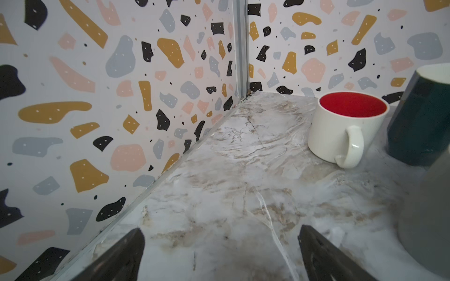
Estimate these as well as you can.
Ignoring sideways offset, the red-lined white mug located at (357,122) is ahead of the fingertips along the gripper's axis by 12.8 cm.
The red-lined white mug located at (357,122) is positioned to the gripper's right.
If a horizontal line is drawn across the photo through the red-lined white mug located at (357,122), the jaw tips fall below it.
